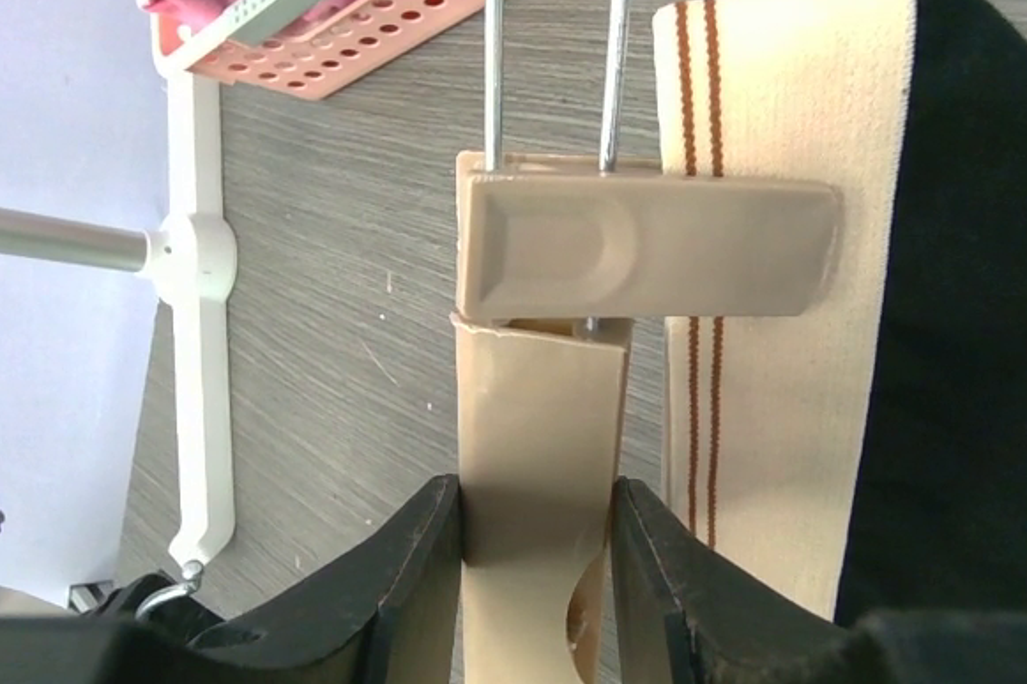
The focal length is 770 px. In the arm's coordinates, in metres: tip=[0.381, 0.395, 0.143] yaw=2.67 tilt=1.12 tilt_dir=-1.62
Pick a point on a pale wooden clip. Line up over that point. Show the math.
Pale wooden clip: at (603, 244)
Spot straight below the gripper: (533, 496)
Offset right in the picture ≈ 0.031 m
Offset up in the picture ≈ 0.040 m
Picture right, in the arm's axes = (cos(yaw), sin(yaw)) = (cos(2.67), sin(2.67)) = (-0.891, 0.454)
Picture up, in the arm's axes = (-sin(yaw), cos(yaw)) = (-0.454, -0.891)
Move = offset right * picture right + offset up * picture up = 0.031 * (-0.891, 0.454) + 0.040 * (-0.454, -0.891) = (-0.046, -0.022) m
New position = tip + move = (0.381, 0.395) + (-0.046, -0.022) = (0.335, 0.373) m
Length of the move = sqrt((-0.046)^2 + (-0.022)^2) = 0.051 m
Lined up before the move (within 0.02 m)? 0.051 >= 0.02, so no
